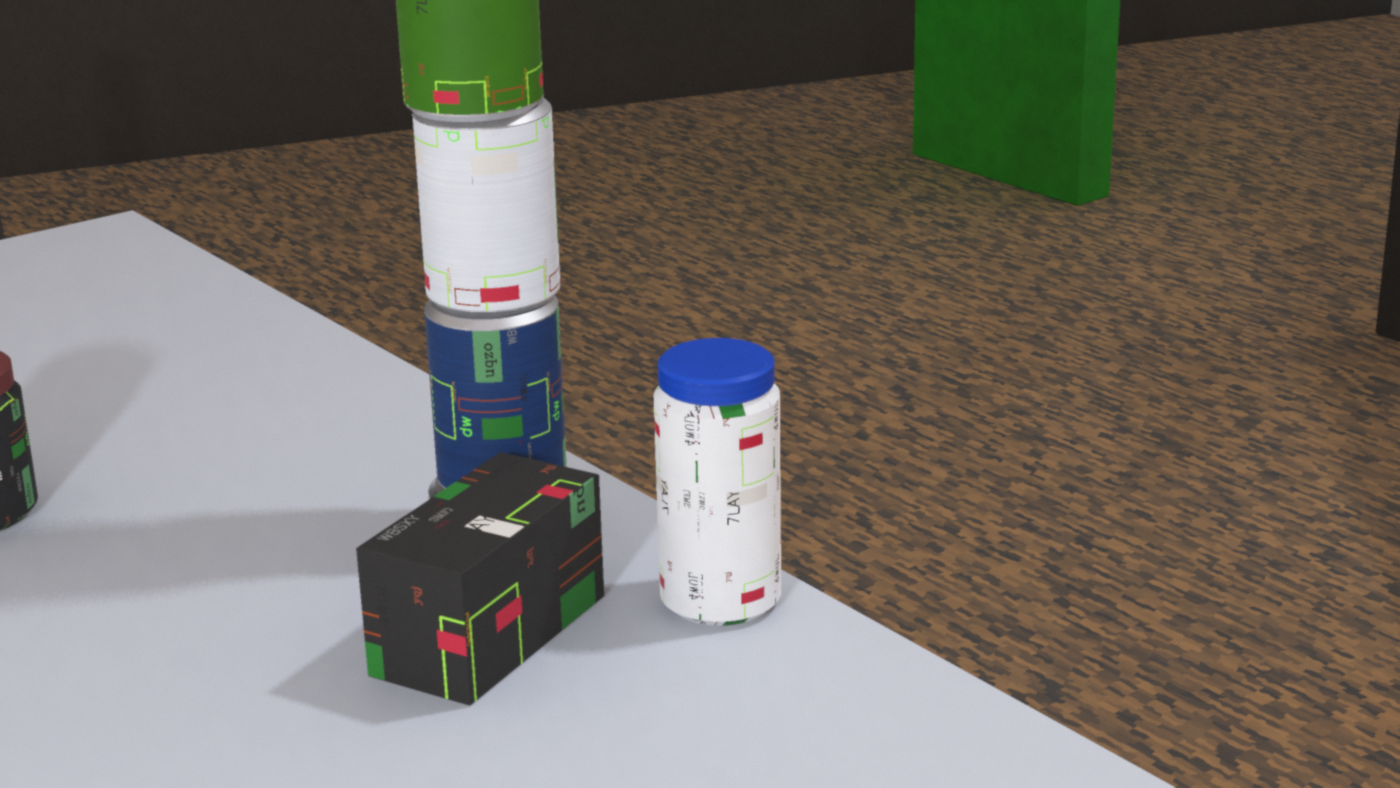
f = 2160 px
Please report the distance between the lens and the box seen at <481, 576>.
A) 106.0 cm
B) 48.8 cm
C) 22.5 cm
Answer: A)
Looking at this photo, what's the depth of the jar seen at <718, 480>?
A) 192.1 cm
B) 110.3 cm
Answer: B)
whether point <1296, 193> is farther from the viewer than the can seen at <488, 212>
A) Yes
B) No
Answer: A)
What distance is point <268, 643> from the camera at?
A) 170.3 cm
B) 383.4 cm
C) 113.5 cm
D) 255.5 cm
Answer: C)
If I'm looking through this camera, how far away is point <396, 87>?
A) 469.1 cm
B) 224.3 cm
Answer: A)
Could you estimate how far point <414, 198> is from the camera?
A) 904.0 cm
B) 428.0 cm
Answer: B)
